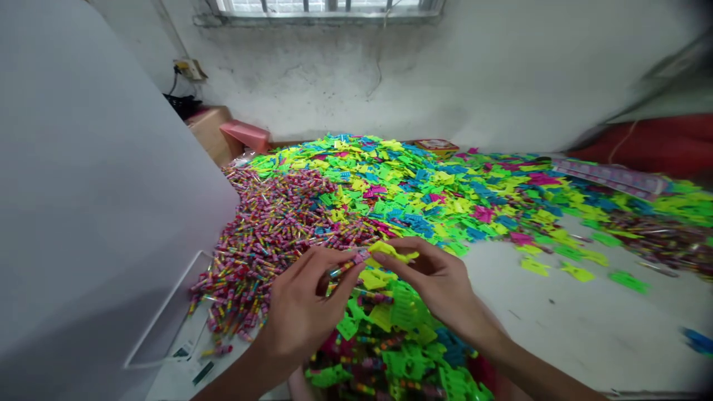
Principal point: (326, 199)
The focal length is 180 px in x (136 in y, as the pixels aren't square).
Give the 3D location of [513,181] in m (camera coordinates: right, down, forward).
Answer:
(0.809, -0.102, 0.761)

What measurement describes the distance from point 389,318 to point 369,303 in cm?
3.4

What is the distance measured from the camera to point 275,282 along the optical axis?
0.541ft

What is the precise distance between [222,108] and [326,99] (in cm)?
51.9

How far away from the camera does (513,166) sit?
846 millimetres

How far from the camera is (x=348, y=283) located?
0.591 ft

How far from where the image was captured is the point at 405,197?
2.179 ft

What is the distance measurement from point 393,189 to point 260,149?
736mm

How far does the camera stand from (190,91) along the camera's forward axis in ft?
2.70

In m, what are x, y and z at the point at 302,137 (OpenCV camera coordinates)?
(-0.149, -0.502, 1.066)

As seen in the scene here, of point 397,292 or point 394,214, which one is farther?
point 394,214

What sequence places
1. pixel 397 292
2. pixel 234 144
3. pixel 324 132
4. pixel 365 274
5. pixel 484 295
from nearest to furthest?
pixel 397 292, pixel 365 274, pixel 484 295, pixel 234 144, pixel 324 132

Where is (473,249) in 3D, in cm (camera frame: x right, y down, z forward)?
(45.3, 20.5, 54.2)

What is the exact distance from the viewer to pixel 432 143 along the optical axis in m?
1.02

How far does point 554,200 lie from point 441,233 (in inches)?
22.74

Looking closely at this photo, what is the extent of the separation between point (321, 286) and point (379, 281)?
0.12 metres

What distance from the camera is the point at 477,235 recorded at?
1.889 ft

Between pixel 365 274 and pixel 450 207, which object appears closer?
pixel 365 274

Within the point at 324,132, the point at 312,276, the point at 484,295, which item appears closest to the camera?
the point at 312,276

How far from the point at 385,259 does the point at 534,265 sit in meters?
0.62

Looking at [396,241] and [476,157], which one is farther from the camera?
[476,157]

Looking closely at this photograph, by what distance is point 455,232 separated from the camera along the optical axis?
0.58 meters

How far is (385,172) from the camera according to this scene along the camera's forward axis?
0.71 meters
